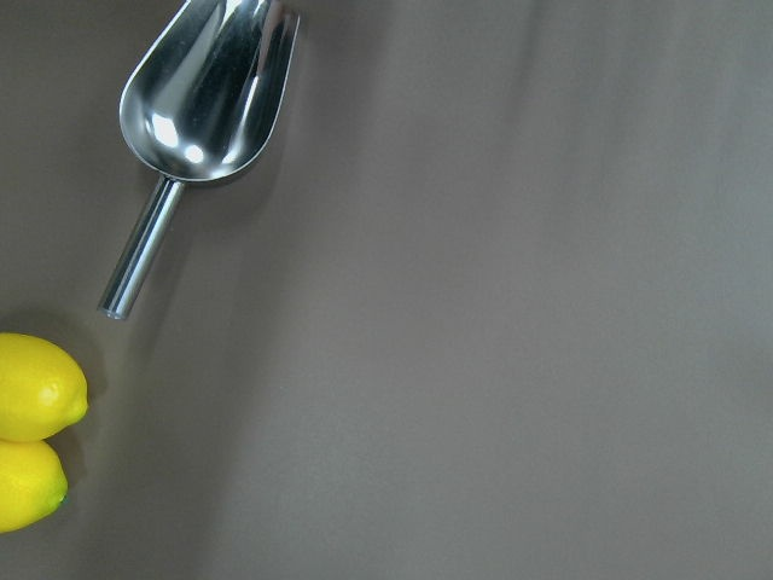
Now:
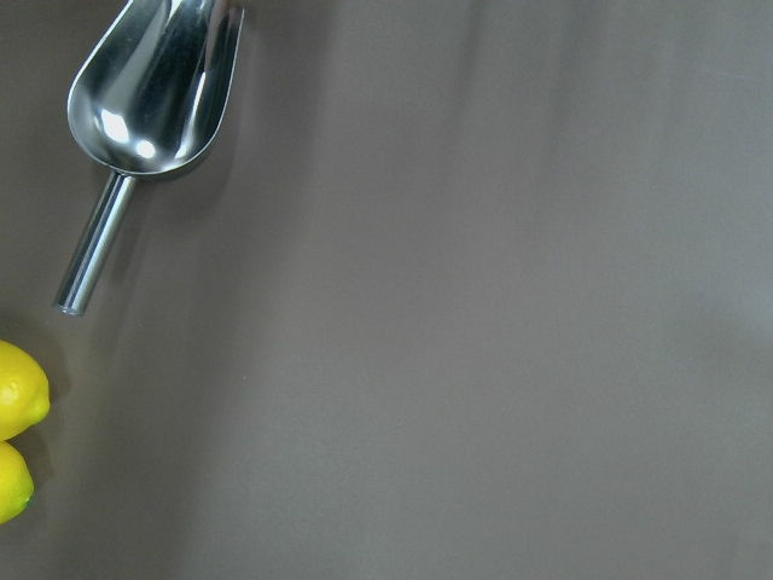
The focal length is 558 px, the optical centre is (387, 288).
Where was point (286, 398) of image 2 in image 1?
[323, 409]
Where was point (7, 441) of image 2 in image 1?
[44, 440]
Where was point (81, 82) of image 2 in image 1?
[134, 84]
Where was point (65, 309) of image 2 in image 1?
[110, 313]
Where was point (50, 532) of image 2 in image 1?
[80, 531]
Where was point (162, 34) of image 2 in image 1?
[215, 38]
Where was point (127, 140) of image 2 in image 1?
[176, 145]
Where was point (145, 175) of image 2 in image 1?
[194, 182]
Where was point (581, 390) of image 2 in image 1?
[623, 417]
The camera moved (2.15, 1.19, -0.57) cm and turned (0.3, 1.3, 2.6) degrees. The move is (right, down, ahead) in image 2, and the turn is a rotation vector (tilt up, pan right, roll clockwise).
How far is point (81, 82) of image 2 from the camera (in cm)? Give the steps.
In image 1: (134, 84)
Lens distortion: small
Corrected for the turn = (134, 84) rotated by (-0.3, -1.3, -2.6) degrees = (110, 97)
Shift in x = 110 - 81 = 29 px
Pixels from centre = 110 - 387 = -277 px
Depth = (focal length * move right - pixels from centre * move ahead) / shift = (558 * 2.15 - (-277) * (-0.57)) / 29 = (1199.7 - 157.89) / 29 = 1041.81 / 29 = 35.9 cm
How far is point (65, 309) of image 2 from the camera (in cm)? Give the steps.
In image 1: (110, 313)
Lens distortion: small
Corrected for the turn = (110, 313) rotated by (-0.3, -1.3, -2.6) degrees = (95, 329)
Shift in x = 95 - 65 = 30 px
Pixels from centre = 95 - 387 = -292 px
Depth = (focal length * move right - pixels from centre * move ahead) / shift = (558 * 2.15 - (-292) * (-0.57)) / 30 = (1199.7 - 166.44) / 30 = 1033.26 / 30 = 34.4 cm
